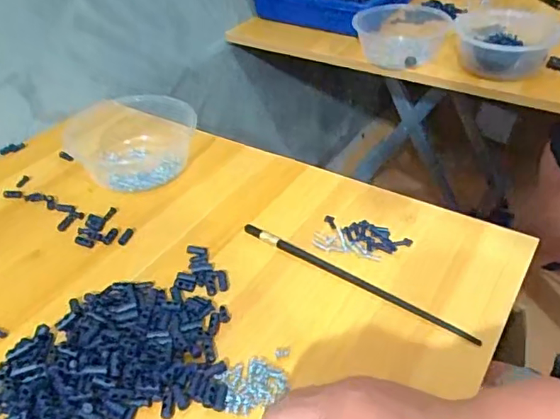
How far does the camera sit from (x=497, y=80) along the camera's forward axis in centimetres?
70.3

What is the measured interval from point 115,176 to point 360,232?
26.2cm

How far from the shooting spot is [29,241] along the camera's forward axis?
1.646ft

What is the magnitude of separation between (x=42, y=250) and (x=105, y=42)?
0.331 m

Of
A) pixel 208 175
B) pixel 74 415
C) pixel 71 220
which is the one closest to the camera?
pixel 74 415

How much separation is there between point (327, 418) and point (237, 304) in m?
0.196

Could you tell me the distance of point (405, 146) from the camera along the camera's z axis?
108.1cm

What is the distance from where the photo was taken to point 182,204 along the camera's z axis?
543 millimetres

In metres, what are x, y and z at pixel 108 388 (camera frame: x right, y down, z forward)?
(-0.122, 0.127, 0.374)

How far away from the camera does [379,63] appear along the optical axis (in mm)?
759

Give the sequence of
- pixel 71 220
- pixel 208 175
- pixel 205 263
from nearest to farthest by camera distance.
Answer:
pixel 205 263
pixel 71 220
pixel 208 175

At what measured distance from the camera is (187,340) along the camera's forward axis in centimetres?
40.7

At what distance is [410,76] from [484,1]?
305 millimetres

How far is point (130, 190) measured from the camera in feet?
1.804

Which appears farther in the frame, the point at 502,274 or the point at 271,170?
the point at 271,170

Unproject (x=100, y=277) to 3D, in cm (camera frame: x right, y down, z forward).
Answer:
(-15.9, 6.1, 46.7)

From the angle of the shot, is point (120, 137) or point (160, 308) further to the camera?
point (120, 137)

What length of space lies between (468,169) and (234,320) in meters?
0.804

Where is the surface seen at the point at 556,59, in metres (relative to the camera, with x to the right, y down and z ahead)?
(0.377, -0.206, 0.720)

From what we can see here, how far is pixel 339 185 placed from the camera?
55.3 centimetres

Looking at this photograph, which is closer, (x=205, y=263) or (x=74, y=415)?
(x=74, y=415)

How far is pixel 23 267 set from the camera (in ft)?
1.569

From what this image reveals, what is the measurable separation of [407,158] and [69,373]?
0.858m
